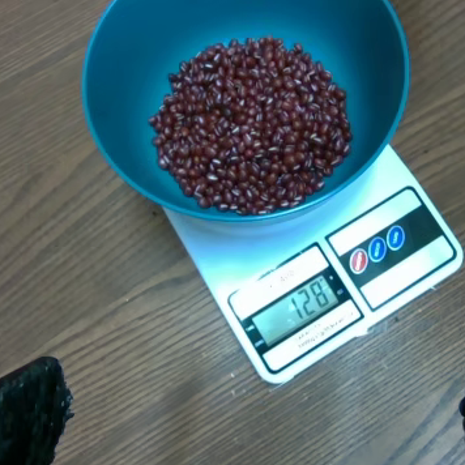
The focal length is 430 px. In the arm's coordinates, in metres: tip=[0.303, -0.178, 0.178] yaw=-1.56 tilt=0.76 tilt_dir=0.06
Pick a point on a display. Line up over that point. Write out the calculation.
Display: at (306, 303)
Spot straight below the gripper: (284, 370)
Offset right in the picture ≈ 0.013 m
Offset up in the picture ≈ 0.041 m
Picture right, in the arm's axes = (cos(yaw), sin(yaw)) = (cos(-1.56), sin(-1.56)) = (0.011, -1.000)
Picture up, in the arm's axes = (-sin(yaw), cos(yaw)) = (1.000, 0.011)
Move = offset right × picture right + offset up × picture up = 0.013 × (0.011, -1.000) + 0.041 × (1.000, 0.011) = (0.041, -0.013) m
New position = tip + move = (0.303, -0.178) + (0.041, -0.013) = (0.344, -0.191) m
Length of the move = √(0.041² + (-0.013)²) = 0.043 m
Lined up before moving (within 0.02 m)? 0.043 ≥ 0.02, so no
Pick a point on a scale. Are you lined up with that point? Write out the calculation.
Scale: at (308, 274)
Spot straight below the gripper: (284, 370)
Offset right in the picture ≈ 0.016 m
Offset up in the picture ≈ 0.058 m
Picture right, in the arm's axes = (cos(yaw), sin(yaw)) = (cos(-1.56), sin(-1.56)) = (0.011, -1.000)
Picture up, in the arm's axes = (-sin(yaw), cos(yaw)) = (1.000, 0.011)
Move = offset right × picture right + offset up × picture up = 0.016 × (0.011, -1.000) + 0.058 × (1.000, 0.011) = (0.058, -0.015) m
New position = tip + move = (0.303, -0.178) + (0.058, -0.015) = (0.361, -0.193) m
Length of the move = √(0.058² + (-0.015)²) = 0.060 m
Lined up (within 0.02 m)? 0.060 ≥ 0.02, so no
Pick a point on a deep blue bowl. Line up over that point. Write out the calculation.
Deep blue bowl: at (156, 30)
Spot straight below the gripper: (284, 370)
Offset right in the picture ≈ -0.078 m
Offset up in the picture ≈ 0.197 m
Picture right, in the arm's axes = (cos(yaw), sin(yaw)) = (cos(-1.56), sin(-1.56)) = (0.011, -1.000)
Picture up, in the arm's axes = (-sin(yaw), cos(yaw)) = (1.000, 0.011)
Move = offset right × picture right + offset up × picture up = -0.078 × (0.011, -1.000) + 0.197 × (1.000, 0.011) = (0.196, 0.080) m
New position = tip + move = (0.303, -0.178) + (0.196, 0.080) = (0.499, -0.098) m
Length of the move = √(0.196² + 0.080²) = 0.212 m
Lined up before moving (within 0.02 m)? 0.212 ≥ 0.02, so no
